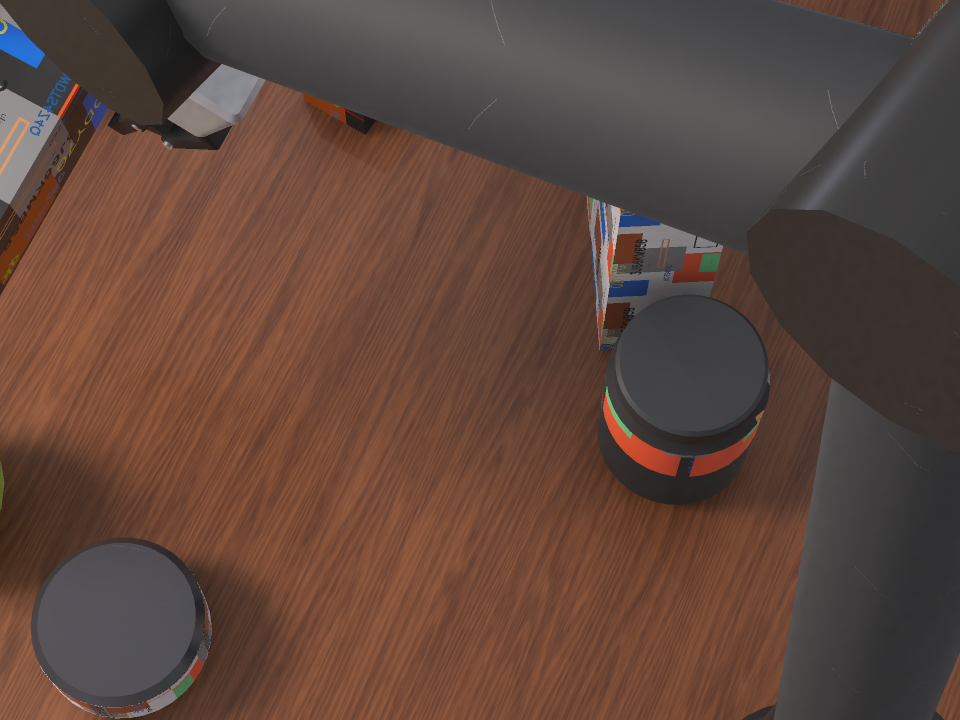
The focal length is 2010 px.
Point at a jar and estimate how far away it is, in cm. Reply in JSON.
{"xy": [682, 399], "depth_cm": 95.0}
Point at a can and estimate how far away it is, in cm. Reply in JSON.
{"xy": [121, 627], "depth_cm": 97.7}
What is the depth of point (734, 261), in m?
1.09
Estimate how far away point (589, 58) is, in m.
0.47
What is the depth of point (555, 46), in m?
0.47
